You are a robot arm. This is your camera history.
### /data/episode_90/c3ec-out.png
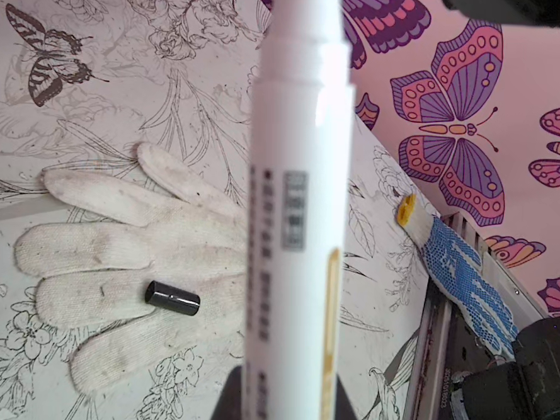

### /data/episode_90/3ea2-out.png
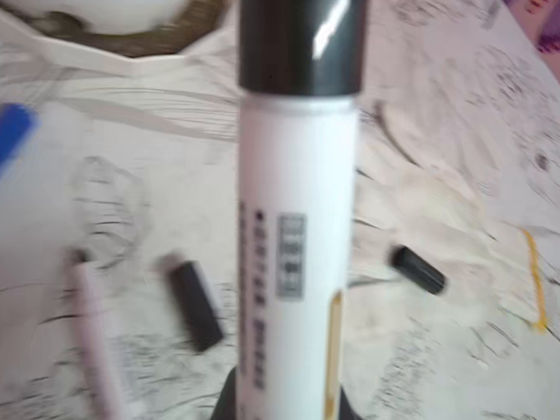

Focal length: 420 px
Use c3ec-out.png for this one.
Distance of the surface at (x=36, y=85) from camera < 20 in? Yes
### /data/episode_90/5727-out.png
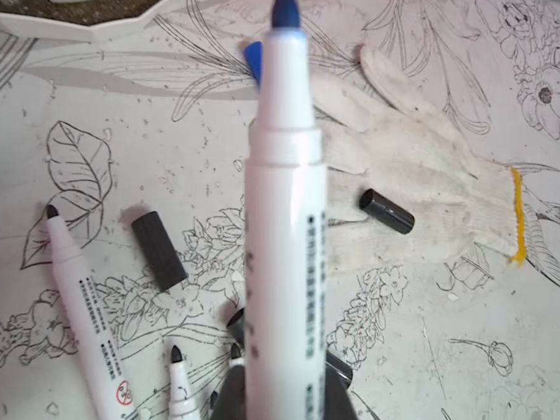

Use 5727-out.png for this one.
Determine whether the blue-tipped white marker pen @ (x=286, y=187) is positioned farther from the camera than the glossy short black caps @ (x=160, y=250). No
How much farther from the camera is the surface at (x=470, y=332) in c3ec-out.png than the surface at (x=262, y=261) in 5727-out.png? 17.5 in
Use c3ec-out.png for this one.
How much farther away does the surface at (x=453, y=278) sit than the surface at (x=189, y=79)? 5.5 in
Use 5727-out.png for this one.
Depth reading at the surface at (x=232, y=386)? 3.6 in
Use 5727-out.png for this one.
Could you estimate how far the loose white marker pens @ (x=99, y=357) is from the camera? 7.1 in
